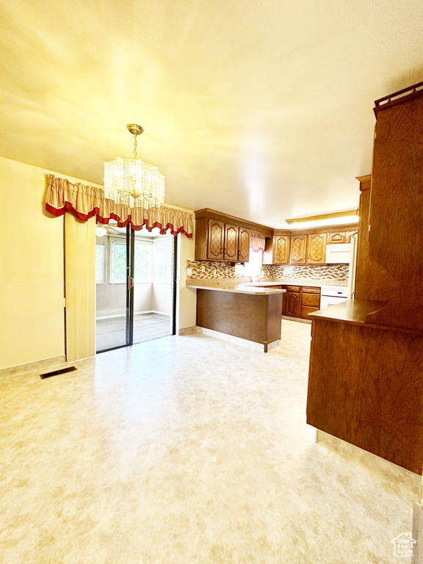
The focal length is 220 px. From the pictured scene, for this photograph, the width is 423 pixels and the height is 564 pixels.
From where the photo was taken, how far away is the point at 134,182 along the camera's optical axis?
173 centimetres

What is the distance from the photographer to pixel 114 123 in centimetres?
166

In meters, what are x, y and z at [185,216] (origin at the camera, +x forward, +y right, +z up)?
(4.01, -0.48, 1.20)

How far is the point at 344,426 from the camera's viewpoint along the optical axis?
4.83 feet

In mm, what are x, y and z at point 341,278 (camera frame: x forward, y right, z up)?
(5262, 3111, 79)

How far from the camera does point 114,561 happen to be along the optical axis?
2.98ft

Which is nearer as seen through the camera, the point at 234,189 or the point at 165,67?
the point at 165,67

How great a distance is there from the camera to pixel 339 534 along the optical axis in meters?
1.03

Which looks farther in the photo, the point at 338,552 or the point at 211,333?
the point at 211,333

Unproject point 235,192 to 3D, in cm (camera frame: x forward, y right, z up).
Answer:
(315, 34, 128)

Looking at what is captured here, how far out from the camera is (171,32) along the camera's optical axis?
3.30ft

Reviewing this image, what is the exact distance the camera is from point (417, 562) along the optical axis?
35.3 inches

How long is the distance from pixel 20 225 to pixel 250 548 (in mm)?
3285

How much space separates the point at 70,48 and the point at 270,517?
2548 millimetres

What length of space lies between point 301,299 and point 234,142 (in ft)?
14.2

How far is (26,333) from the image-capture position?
2.54 meters

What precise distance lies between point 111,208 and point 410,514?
12.4 ft

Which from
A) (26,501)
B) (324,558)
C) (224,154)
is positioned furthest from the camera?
(224,154)

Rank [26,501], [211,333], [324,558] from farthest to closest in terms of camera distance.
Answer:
[211,333] → [26,501] → [324,558]

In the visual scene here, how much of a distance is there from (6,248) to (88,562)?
2734 millimetres

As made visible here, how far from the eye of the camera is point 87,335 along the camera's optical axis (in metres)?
2.98

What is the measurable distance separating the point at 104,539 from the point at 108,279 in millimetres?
3491

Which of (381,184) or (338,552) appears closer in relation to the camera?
(338,552)
